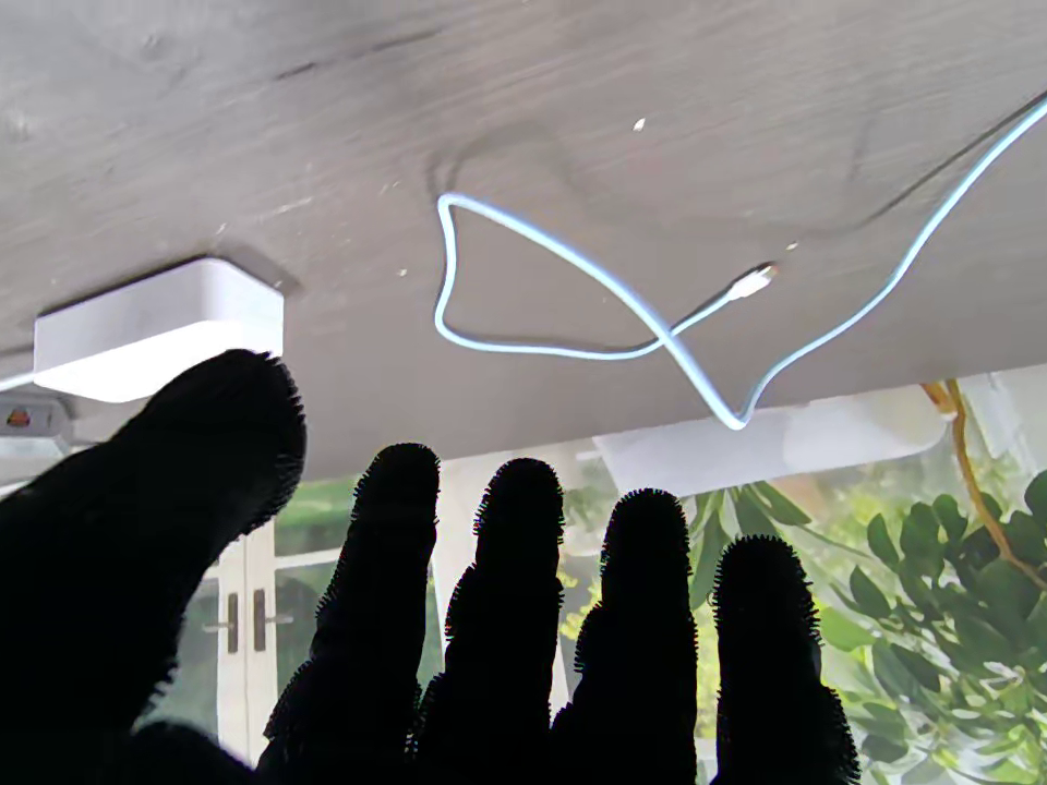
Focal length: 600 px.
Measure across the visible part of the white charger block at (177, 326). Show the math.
True size ≈ 12.4 cm
Opposite edges: (34, 371), (281, 294)
Apparent size = √((281 - 34)² + (371 - 294)²) = 259 px
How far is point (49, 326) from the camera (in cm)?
27.7
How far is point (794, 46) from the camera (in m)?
0.170
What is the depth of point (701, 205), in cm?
24.0
